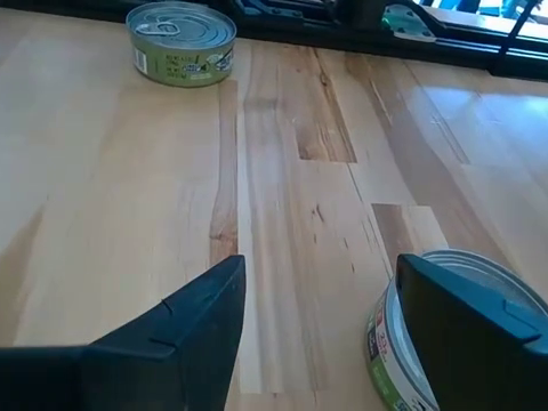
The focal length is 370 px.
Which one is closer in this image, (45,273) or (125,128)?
(45,273)

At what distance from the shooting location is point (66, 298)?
0.575 ft

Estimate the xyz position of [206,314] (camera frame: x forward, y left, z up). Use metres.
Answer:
(0.071, 0.013, -0.021)

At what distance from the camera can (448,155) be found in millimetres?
295

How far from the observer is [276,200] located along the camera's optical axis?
23.6cm

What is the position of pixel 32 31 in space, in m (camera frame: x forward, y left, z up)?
(0.336, 0.214, 0.154)

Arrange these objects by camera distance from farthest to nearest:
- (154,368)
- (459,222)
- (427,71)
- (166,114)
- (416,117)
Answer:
(427,71), (416,117), (166,114), (459,222), (154,368)

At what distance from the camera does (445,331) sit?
3.05 inches

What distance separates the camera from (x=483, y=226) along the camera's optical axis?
0.245 meters

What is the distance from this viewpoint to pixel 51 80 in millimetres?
290

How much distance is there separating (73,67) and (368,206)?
0.848 feet

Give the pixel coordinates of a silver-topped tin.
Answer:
(405, 353)

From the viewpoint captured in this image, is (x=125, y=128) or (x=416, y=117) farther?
(x=416, y=117)

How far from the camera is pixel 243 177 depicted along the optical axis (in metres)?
0.246

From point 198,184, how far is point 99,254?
2.79 inches

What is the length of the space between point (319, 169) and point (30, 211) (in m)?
0.176

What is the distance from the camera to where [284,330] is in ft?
0.586

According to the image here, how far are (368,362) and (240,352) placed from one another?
0.195ft
